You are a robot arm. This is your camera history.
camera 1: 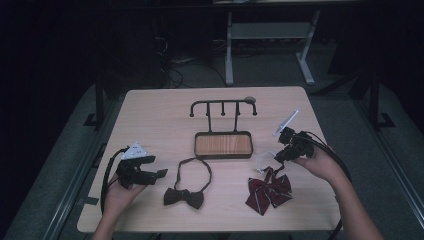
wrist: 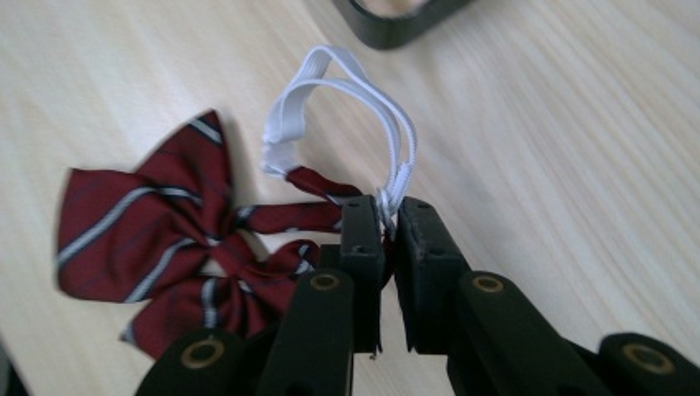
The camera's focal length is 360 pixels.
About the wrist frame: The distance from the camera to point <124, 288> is 0.163m.
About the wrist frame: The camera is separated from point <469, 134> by 0.170m.
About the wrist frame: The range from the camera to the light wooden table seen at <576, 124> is 0.167m.
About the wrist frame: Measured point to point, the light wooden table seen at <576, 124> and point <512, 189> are 0.043m apart.
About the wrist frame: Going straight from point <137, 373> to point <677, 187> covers 0.270m.
